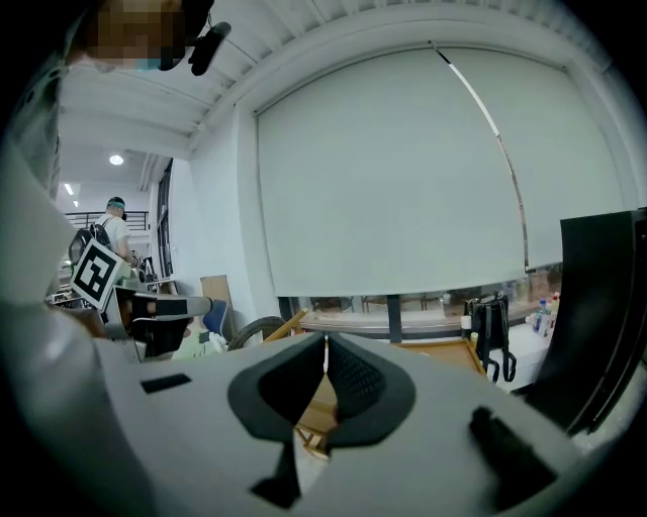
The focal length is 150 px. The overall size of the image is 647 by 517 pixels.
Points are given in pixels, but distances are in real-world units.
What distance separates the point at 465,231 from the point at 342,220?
2.300 ft

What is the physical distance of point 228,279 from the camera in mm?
1173

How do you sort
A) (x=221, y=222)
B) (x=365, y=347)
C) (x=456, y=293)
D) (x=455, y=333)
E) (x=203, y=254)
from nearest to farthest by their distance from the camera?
1. (x=365, y=347)
2. (x=455, y=333)
3. (x=456, y=293)
4. (x=221, y=222)
5. (x=203, y=254)

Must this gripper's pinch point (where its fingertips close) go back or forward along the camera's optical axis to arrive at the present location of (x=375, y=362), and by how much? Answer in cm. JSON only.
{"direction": "back", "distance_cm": 4.0}

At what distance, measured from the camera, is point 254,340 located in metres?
1.055

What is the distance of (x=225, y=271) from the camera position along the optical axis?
1.182 meters

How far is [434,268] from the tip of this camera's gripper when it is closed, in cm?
85.3

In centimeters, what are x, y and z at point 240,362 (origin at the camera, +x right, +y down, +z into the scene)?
(-4.2, 5.0, 6.0)

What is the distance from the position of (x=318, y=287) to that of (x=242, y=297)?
2.095ft

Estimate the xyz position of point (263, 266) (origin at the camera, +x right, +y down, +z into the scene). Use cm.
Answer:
(-50.2, 5.7, 116.5)

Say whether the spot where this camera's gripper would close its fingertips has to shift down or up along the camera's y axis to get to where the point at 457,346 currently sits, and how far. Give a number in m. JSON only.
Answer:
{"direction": "down", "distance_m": 0.248}

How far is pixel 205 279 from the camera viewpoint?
1381 mm

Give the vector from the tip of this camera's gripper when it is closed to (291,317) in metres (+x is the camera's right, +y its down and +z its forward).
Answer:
(-0.319, 0.497, 1.254)

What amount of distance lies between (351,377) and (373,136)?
1113 millimetres

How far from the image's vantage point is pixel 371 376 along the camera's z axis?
0.062 m

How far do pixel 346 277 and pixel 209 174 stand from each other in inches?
65.86

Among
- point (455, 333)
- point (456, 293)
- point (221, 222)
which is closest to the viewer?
point (455, 333)

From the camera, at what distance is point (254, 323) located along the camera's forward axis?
1016mm

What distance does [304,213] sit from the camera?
1024 millimetres

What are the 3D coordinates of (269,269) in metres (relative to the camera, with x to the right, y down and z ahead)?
(-0.470, 0.084, 1.212)

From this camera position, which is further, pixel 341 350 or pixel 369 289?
pixel 369 289

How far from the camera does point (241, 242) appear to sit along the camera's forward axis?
3.416 feet

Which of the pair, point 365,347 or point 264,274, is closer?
point 365,347

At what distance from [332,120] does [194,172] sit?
1.808m

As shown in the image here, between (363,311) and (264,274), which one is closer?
(264,274)

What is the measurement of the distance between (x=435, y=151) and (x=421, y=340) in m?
1.157

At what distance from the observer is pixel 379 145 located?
0.768 meters
